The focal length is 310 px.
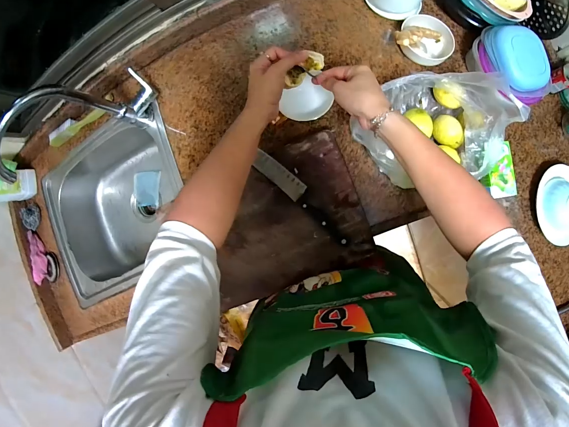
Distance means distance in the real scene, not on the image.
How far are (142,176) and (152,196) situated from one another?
69mm

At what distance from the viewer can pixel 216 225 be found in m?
0.36

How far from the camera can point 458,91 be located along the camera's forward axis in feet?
1.44

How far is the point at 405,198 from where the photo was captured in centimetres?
54.9

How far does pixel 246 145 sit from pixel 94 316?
640 mm

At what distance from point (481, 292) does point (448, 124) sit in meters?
0.33

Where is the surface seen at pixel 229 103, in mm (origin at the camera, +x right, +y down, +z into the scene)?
(-110, -220, 580)

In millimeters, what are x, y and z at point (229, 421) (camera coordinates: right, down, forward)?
(-39, 132, 162)

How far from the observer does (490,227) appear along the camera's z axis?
0.940ft

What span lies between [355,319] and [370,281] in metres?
0.11

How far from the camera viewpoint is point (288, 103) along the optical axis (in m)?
0.53

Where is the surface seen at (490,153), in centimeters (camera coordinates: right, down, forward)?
(34.0, -11.2, 42.3)

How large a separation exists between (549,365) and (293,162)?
476 mm

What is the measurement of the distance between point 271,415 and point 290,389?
3.1 centimetres

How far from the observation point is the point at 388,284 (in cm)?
36.5

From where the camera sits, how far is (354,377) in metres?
0.23

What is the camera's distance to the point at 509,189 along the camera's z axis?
46.5 centimetres

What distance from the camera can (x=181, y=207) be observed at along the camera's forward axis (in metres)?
0.35
